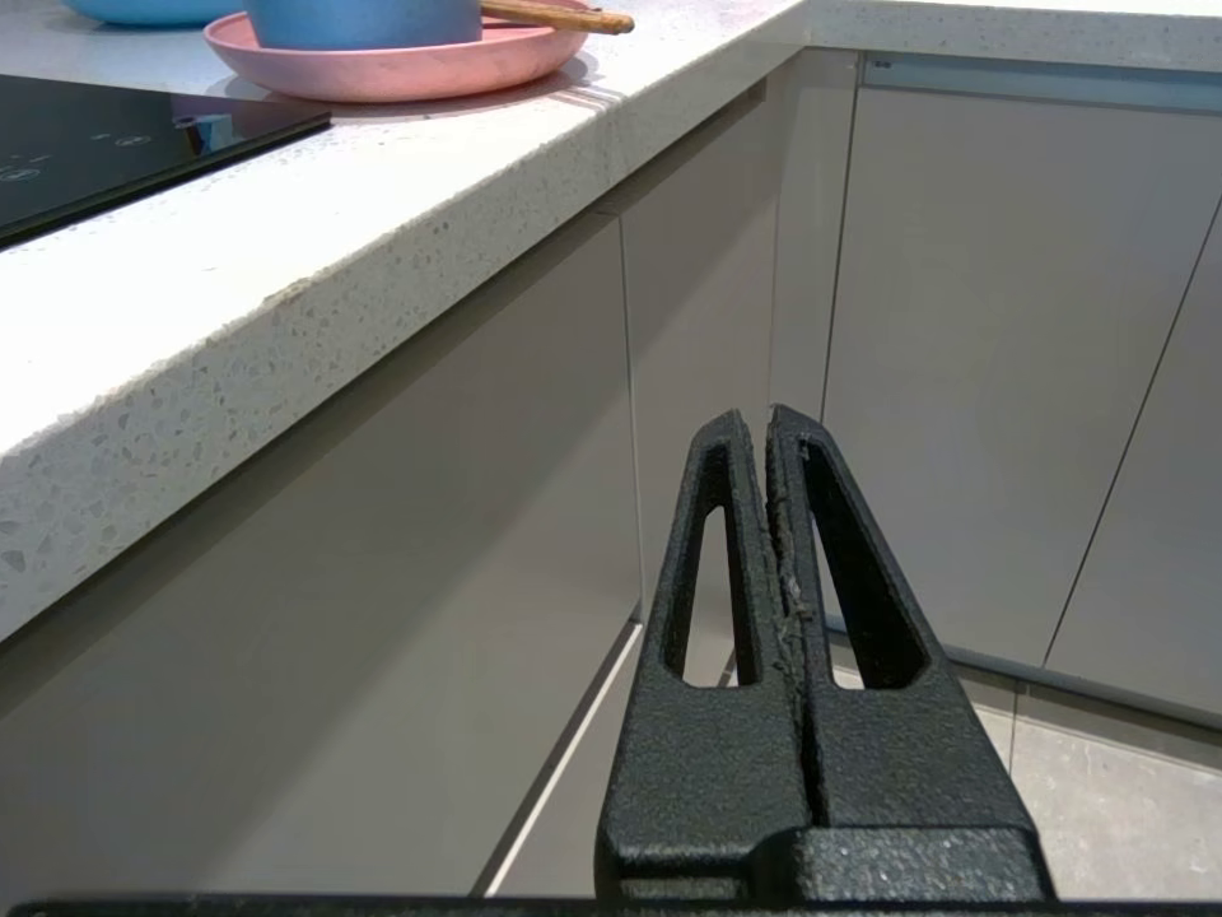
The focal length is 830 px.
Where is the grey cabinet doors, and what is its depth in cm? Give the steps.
Pixel: (1011, 383)
Edges: (830, 358), (1146, 393)
Size in the image = √((1146 - 830)² + (393 - 358)²) = 318 px
Physical size ≈ 30.7 cm
Depth = focal length · physical size / size in the image = 830 · 30.7 / 318 = 80.1 cm
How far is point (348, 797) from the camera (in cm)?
35.8
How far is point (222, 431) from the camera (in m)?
0.23
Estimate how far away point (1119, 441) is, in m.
0.83
